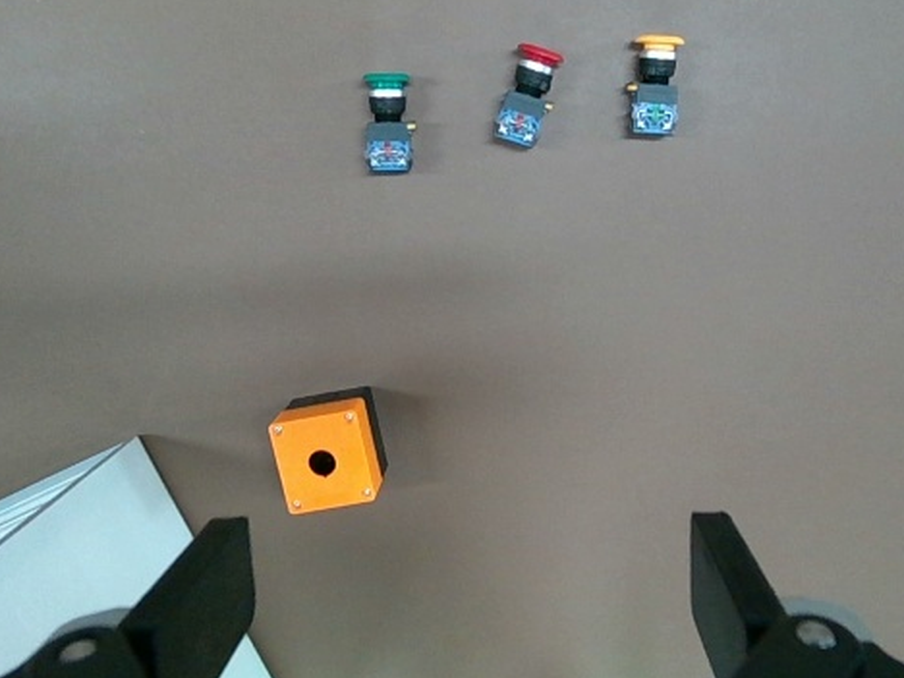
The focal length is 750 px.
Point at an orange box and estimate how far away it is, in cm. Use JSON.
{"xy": [329, 451], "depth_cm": 59.1}
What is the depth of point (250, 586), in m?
0.153
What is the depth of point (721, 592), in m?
0.123
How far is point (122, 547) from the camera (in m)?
0.566
